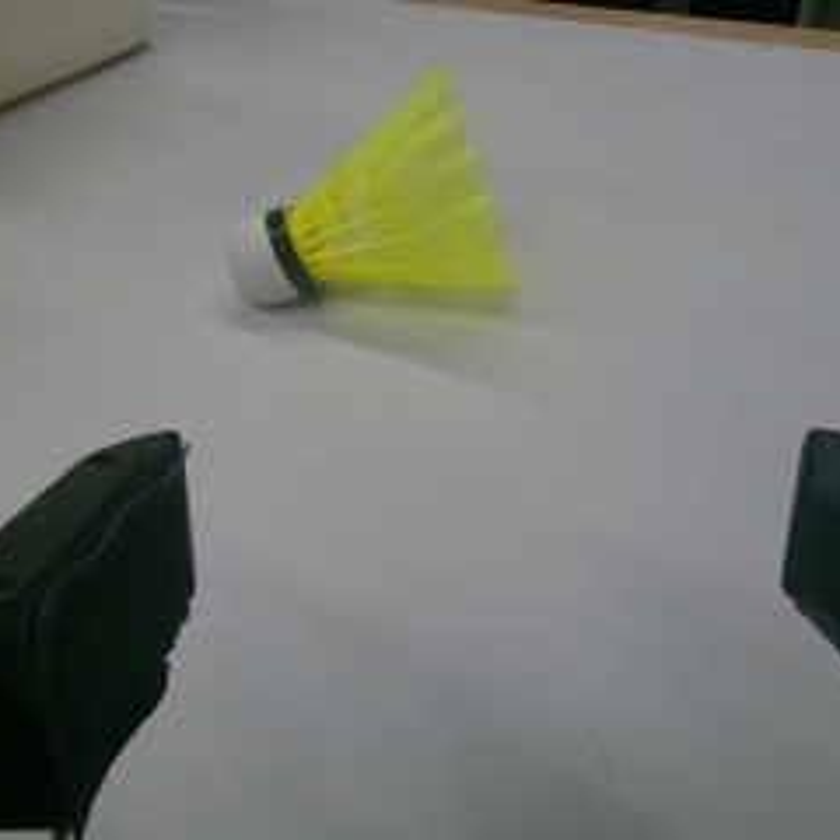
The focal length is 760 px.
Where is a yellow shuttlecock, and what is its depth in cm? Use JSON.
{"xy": [390, 229], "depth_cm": 21.0}
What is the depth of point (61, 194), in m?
0.299
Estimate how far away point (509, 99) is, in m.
0.344
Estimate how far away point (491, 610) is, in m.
0.151
